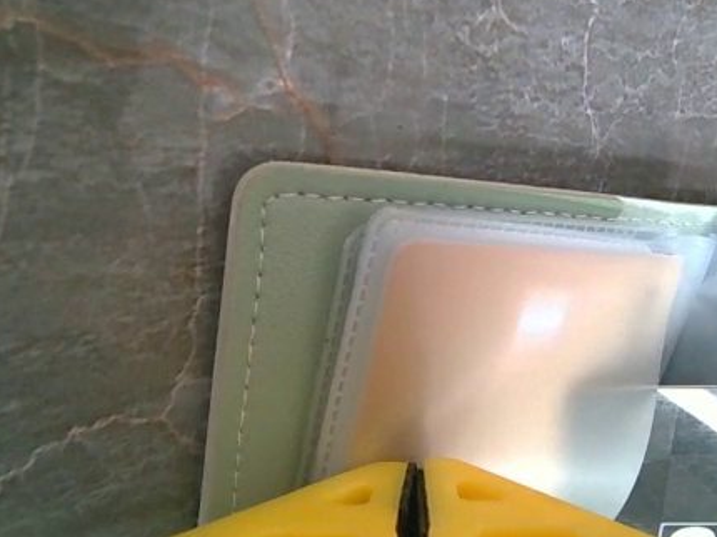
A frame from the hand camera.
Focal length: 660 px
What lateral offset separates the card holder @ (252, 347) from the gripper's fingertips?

2.0 centimeters left to line up with the card holder @ (252, 347).

